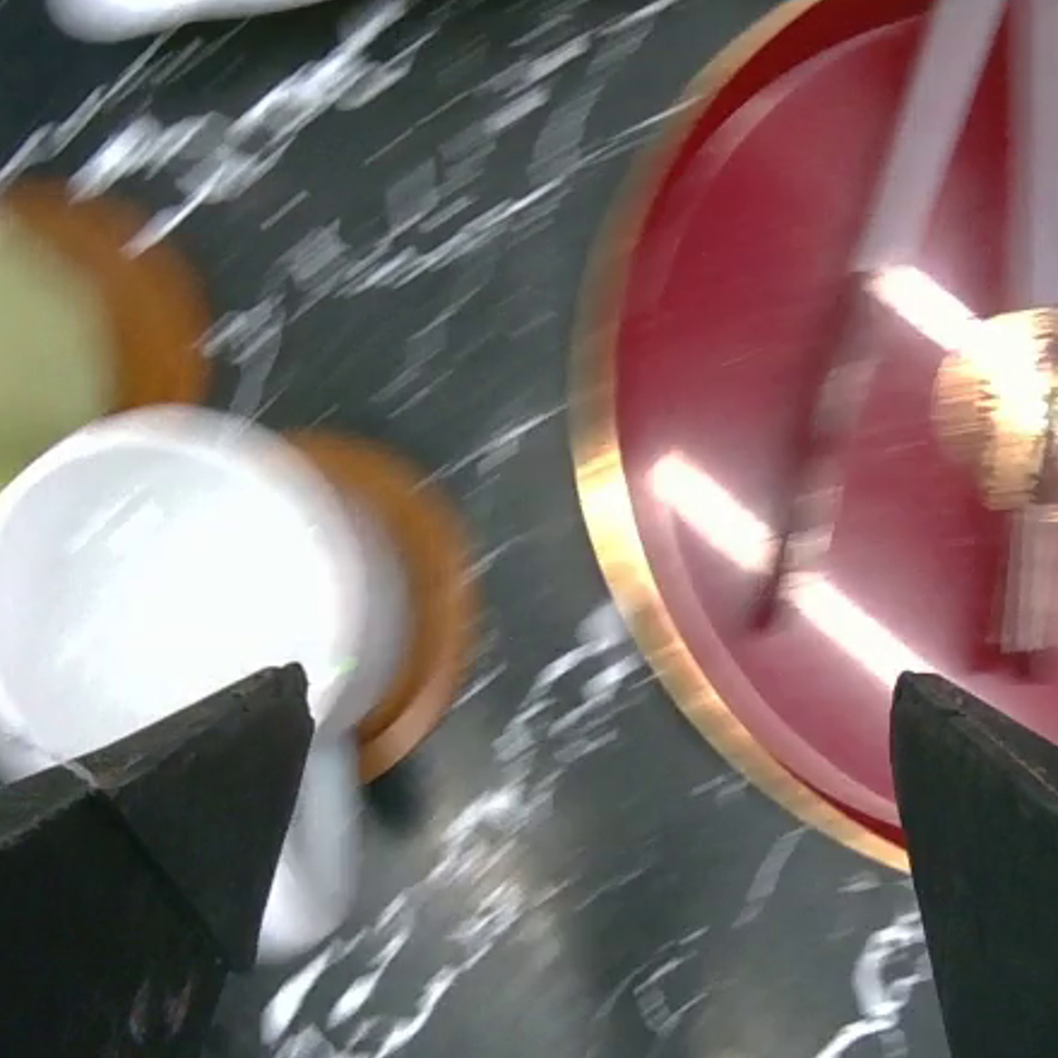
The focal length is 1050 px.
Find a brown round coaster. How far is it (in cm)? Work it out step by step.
Location: (152, 294)
Edge pixels: (80, 200), (187, 402)
Apparent size = √((187 - 80)² + (402 - 200)²) = 229 px
Physical size ≈ 7.6 cm
Distance = focal length · physical size / apparent size = 1050 · 7.6 / 229 = 34.8 cm
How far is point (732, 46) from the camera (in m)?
0.323
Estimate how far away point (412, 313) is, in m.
0.336
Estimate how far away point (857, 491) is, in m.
0.333
